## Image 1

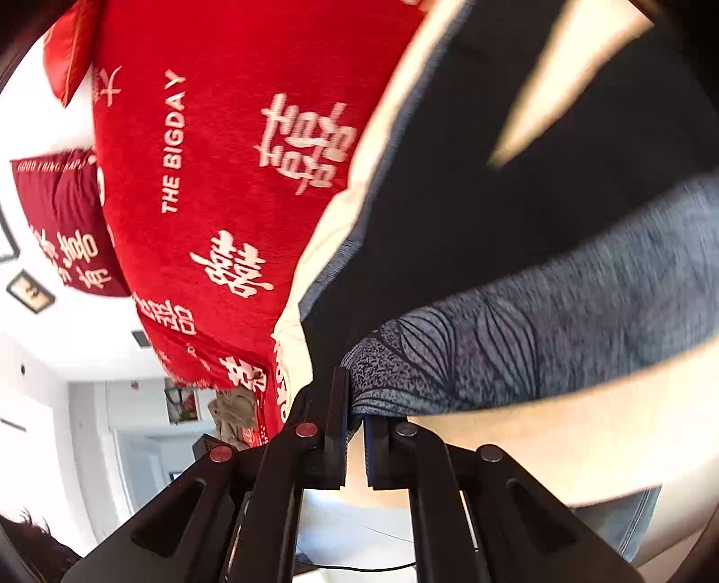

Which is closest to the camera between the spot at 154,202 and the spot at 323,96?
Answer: spot at 323,96
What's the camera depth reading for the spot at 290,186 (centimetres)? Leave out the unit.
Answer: 43.6
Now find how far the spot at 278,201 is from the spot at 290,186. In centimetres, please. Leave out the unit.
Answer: 4.0
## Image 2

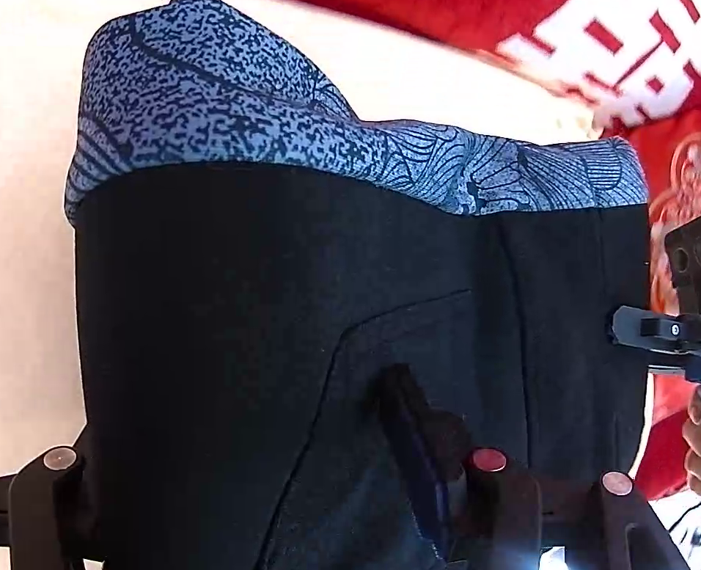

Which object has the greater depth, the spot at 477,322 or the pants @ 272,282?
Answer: spot at 477,322
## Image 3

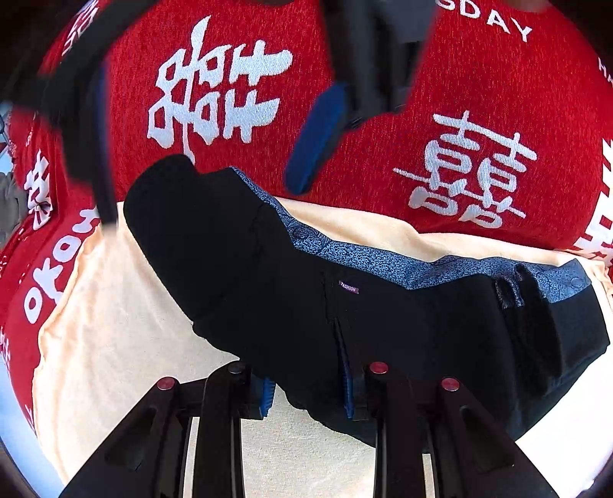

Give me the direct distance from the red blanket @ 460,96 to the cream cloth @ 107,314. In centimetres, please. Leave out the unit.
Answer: 46.4
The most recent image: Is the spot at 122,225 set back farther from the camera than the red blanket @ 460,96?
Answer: Yes
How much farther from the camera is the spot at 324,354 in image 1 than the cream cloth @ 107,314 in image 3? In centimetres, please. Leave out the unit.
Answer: 27.5
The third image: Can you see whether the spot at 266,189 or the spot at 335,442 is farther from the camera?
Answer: spot at 266,189
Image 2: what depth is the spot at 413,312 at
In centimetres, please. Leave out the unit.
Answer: 11.8
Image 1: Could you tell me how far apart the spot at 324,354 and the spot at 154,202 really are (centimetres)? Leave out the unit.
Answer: 48.3
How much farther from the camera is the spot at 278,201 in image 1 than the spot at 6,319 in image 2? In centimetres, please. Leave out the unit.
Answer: 30.1
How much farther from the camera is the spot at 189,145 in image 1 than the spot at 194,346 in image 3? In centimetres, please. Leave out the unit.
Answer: 15.9
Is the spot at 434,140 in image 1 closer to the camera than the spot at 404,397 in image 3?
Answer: No
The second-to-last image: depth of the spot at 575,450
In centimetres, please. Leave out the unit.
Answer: 14.9
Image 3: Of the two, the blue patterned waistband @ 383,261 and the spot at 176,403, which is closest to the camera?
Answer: spot at 176,403
